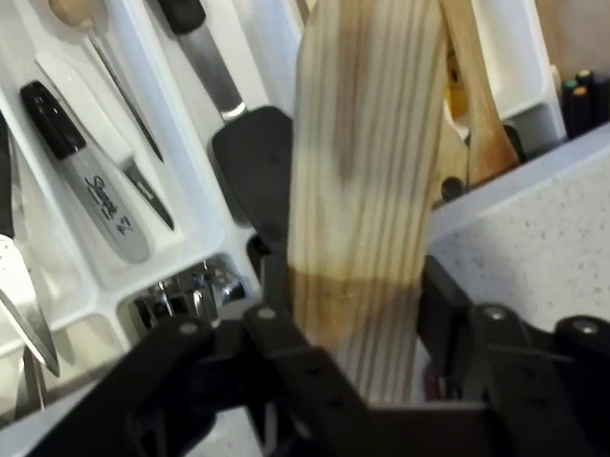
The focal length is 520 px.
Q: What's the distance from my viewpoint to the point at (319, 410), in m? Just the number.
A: 0.086
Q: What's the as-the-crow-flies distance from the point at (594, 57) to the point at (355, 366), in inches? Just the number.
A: 15.5
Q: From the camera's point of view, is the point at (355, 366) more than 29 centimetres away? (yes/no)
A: No.
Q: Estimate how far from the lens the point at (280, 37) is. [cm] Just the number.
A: 36.8
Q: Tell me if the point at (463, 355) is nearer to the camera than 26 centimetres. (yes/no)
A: Yes.
